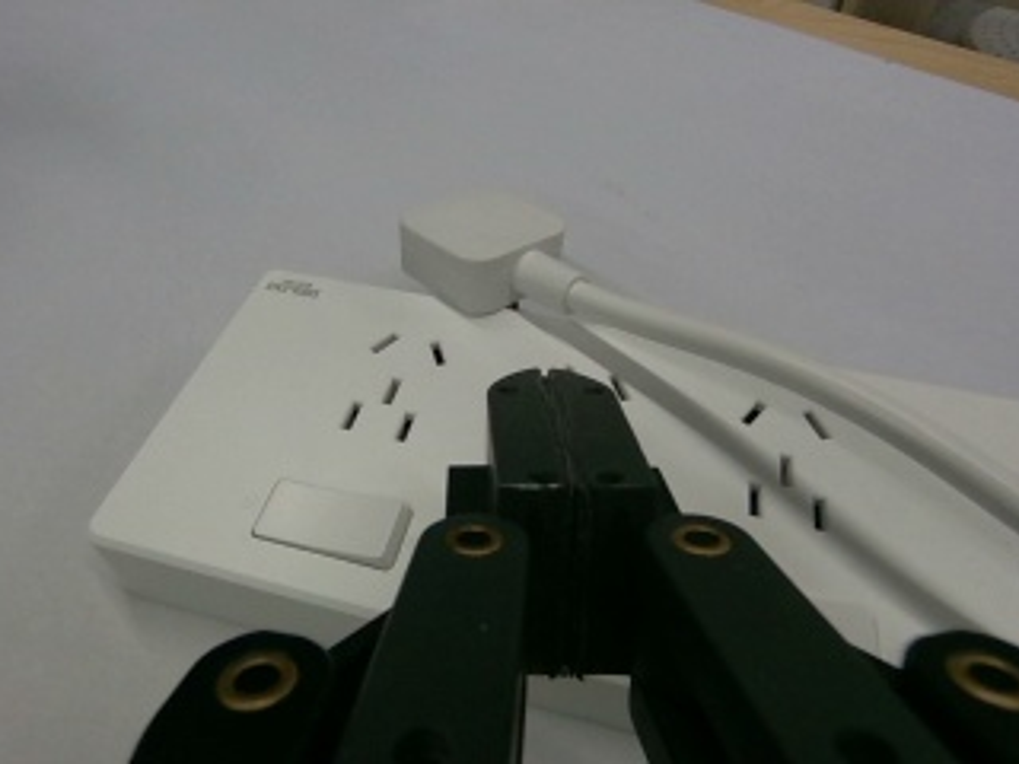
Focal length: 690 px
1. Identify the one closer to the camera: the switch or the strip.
switch
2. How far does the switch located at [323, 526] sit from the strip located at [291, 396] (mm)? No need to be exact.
36
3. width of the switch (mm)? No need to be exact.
13
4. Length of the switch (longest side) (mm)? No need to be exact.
29
